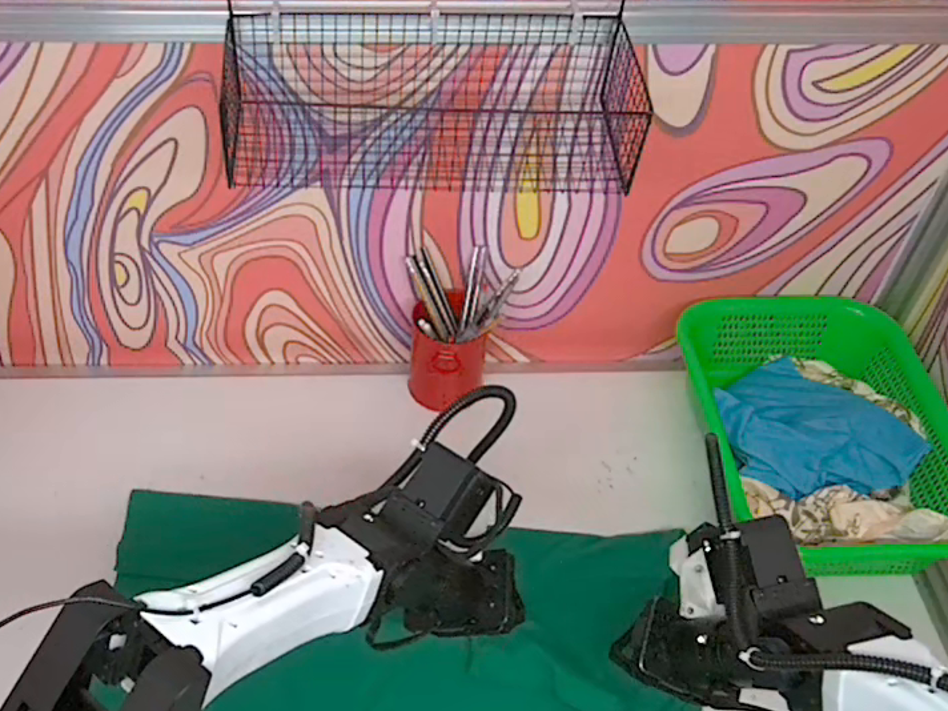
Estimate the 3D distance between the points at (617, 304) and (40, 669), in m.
0.881
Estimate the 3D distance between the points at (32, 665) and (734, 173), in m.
0.920
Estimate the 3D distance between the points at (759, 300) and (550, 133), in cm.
36.4
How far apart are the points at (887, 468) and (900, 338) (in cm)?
19.9
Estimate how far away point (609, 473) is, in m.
1.142
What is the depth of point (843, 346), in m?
1.177
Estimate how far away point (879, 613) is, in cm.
65.0
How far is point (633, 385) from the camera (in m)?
1.266
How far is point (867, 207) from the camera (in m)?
1.117
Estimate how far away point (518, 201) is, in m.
1.116
